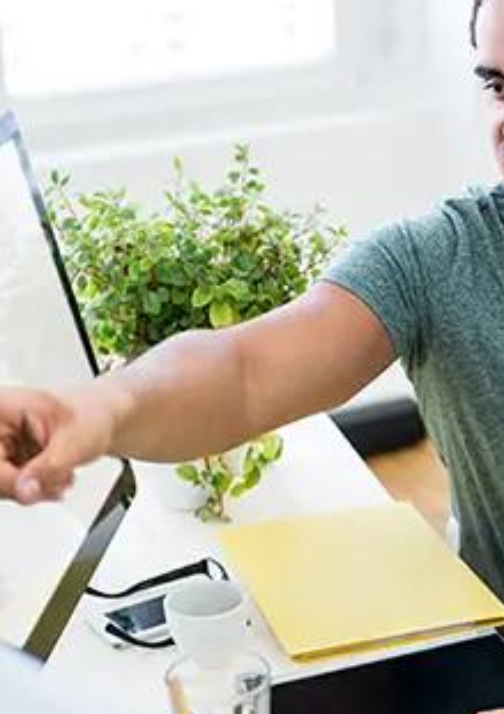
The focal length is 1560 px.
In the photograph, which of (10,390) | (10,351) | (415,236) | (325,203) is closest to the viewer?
(10,390)

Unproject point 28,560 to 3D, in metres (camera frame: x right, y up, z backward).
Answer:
(-0.18, -0.17, -1.28)

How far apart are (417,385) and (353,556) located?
24cm

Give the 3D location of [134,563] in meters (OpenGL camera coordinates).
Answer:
(-0.12, -0.21, -1.59)

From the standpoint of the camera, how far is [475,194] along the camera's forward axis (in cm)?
168

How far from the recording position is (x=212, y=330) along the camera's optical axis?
1536mm

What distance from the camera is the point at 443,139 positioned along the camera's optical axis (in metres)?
3.45

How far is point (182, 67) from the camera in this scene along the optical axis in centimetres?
333

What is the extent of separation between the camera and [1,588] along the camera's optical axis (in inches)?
48.3

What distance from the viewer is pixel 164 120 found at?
10.8 ft

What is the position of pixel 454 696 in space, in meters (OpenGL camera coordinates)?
(0.17, -0.28, -1.28)

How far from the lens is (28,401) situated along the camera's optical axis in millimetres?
1138

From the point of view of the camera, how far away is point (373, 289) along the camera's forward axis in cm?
156

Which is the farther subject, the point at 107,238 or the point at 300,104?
the point at 300,104

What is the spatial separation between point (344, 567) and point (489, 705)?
0.27m

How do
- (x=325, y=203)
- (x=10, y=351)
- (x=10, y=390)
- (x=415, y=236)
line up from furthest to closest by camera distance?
1. (x=325, y=203)
2. (x=415, y=236)
3. (x=10, y=351)
4. (x=10, y=390)

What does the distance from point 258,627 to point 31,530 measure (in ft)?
0.82

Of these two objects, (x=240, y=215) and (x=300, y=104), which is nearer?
(x=240, y=215)

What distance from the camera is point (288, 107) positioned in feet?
11.3

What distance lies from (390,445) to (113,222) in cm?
201

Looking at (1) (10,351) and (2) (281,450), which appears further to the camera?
(2) (281,450)

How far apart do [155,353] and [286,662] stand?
0.99 ft

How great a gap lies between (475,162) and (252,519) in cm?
187
